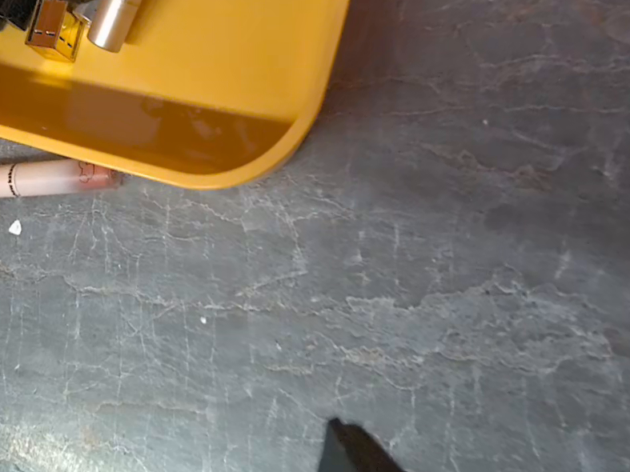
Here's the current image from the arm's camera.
The estimated depth of pixel (599, 430) from the camera is 0.273 m.
From pixel (178, 451) to pixel (599, 430) it is 0.175 m.
Pixel (496, 129) sits 0.283 m from the camera.
Going straight from pixel (411, 296) to pixel (496, 129) covers 0.081 m.
Pixel (268, 52) appears at a camera distance of 0.289 m.
From the lens, pixel (178, 451) is about 0.280 m away.
